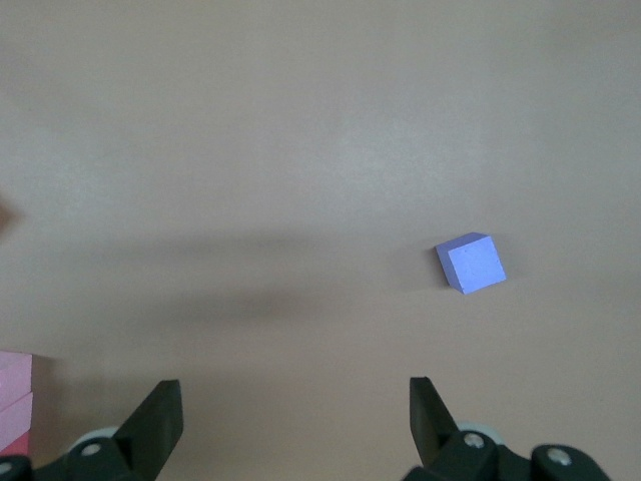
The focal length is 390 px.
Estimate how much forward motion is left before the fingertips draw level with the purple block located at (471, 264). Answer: About 0.329 meters.
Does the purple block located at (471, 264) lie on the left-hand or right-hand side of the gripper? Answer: Right.
